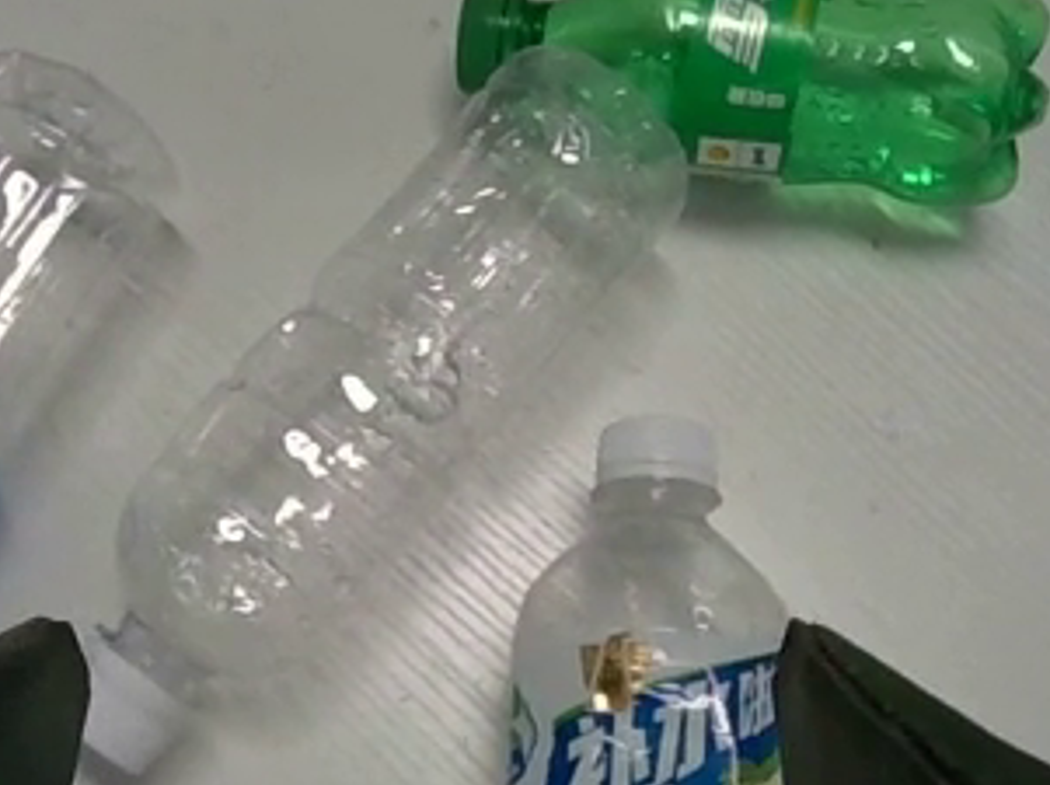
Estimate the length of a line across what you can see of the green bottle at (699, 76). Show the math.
Physical size: about 16.0 cm
Edges: (460, 50), (1042, 115)
Size in pixels = sqrt((1042 - 460)^2 + (115 - 50)^2) = 586 px
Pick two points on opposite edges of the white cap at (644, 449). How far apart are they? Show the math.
Physical size: about 2.8 cm
Edges: (601, 448), (716, 452)
Size in pixels = sqrt((716 - 601)^2 + (452 - 448)^2) = 115 px
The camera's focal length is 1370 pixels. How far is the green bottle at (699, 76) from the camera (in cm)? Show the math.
Distance from the camera = focal length * physical size / size in pixels = 1370 * 16.0 / 586 = 37.4 cm
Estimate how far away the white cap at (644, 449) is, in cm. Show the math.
Distance from the camera = focal length * physical size / size in pixels = 1370 * 2.8 / 115 = 33.4 cm
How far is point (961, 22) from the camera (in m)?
0.363
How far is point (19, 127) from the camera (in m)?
0.348
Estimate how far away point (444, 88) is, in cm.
41.8
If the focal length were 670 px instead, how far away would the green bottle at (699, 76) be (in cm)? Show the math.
Distance from the camera = focal length * physical size / size in pixels = 670 * 16.0 / 586 = 18.3 cm
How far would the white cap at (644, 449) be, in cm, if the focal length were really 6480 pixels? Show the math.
Distance from the camera = focal length * physical size / size in pixels = 6480 * 2.8 / 115 = 157.8 cm
